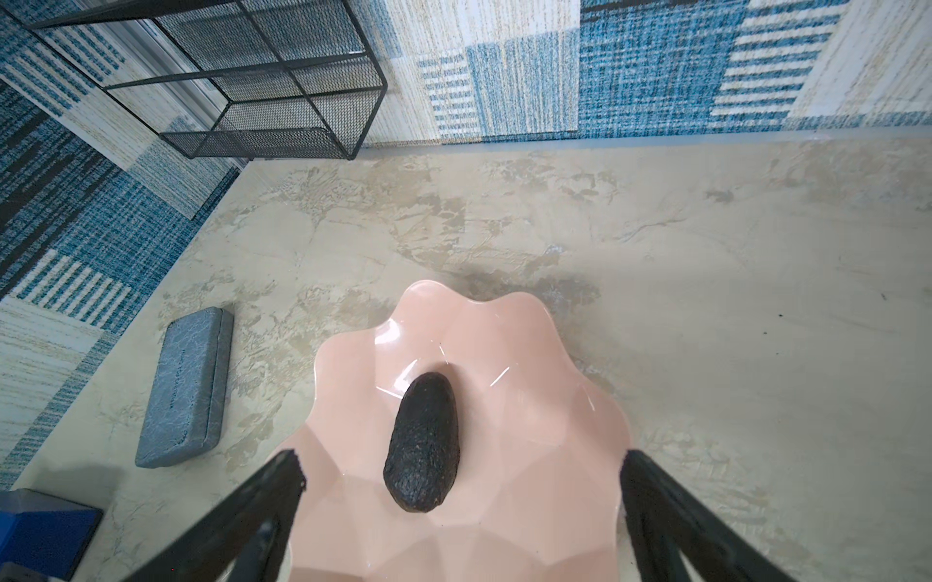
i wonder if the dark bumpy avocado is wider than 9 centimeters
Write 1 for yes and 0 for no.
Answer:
0
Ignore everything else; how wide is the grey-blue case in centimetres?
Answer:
8.1 centimeters
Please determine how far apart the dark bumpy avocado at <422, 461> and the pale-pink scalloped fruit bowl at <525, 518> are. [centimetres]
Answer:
Estimated: 8.6 centimeters.
